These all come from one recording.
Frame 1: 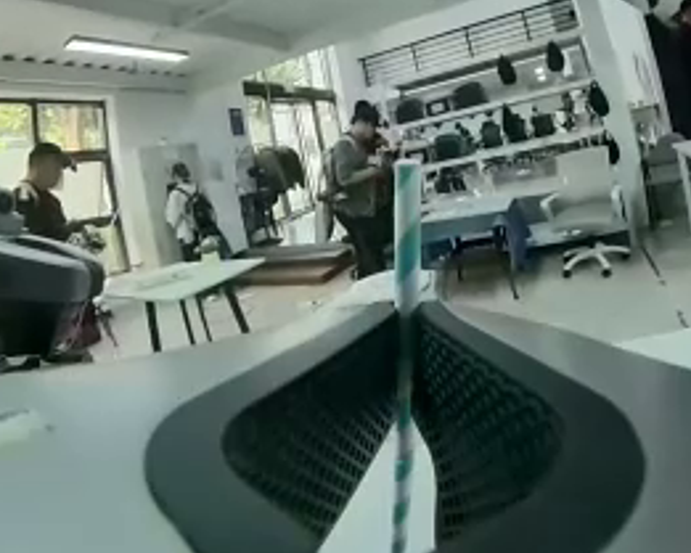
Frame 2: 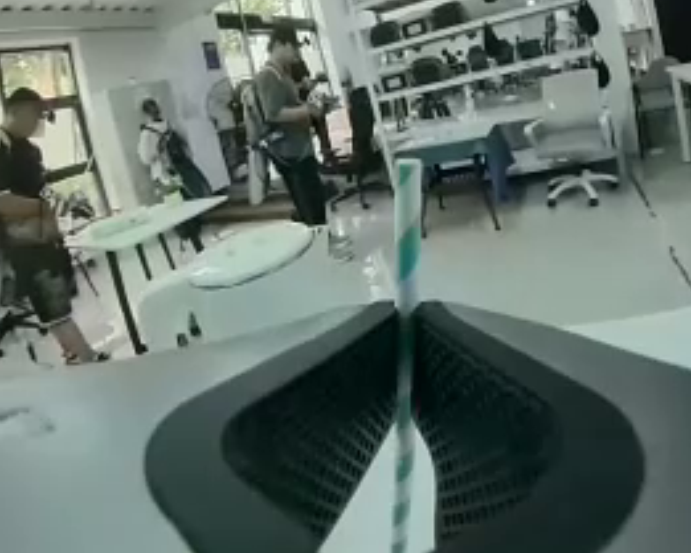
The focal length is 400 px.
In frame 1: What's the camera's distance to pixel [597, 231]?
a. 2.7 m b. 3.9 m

a

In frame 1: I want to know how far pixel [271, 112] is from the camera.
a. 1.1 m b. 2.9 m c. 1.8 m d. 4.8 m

d

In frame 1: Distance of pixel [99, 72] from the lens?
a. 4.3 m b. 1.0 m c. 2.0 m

a

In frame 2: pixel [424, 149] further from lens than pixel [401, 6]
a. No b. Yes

a

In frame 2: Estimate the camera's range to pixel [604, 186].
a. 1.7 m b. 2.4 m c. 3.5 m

b

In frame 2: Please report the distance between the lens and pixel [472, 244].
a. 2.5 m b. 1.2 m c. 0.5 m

a

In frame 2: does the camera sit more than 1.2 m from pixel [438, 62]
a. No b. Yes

b

